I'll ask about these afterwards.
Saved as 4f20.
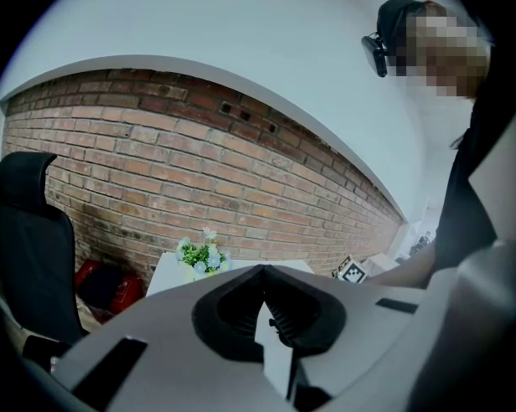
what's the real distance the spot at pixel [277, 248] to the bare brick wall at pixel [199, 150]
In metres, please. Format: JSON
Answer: {"answer_m": 0.609}
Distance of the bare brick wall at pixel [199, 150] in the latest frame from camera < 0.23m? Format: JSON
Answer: {"answer": false}
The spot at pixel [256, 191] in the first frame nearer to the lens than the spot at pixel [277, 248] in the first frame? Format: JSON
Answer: {"answer": true}
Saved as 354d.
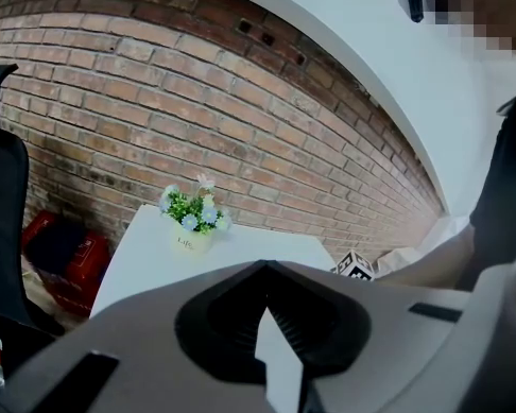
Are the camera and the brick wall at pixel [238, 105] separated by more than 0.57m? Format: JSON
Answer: {"answer": false}
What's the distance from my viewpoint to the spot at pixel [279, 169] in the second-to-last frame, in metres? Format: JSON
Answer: {"answer_m": 0.537}
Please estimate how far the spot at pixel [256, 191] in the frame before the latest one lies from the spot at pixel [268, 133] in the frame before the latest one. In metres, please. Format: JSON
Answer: {"answer_m": 0.246}
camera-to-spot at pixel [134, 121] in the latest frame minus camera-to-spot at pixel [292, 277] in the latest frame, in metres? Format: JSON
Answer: {"answer_m": 0.271}
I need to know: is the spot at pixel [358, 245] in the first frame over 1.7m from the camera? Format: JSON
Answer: {"answer": false}
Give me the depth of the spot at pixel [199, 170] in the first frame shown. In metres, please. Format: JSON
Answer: {"answer_m": 0.439}
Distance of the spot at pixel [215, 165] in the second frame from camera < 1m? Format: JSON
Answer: {"answer": true}
